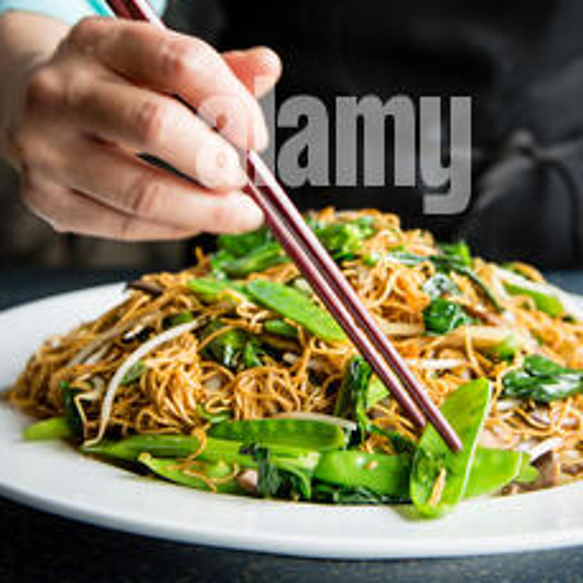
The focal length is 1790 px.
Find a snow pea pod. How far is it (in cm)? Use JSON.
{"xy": [439, 459], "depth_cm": 60.7}
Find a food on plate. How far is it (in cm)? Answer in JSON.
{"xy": [324, 403], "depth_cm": 66.4}
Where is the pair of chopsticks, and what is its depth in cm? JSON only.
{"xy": [253, 164], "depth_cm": 60.0}
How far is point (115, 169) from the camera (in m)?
0.622
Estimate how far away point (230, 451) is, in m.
0.626
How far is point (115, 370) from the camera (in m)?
0.685
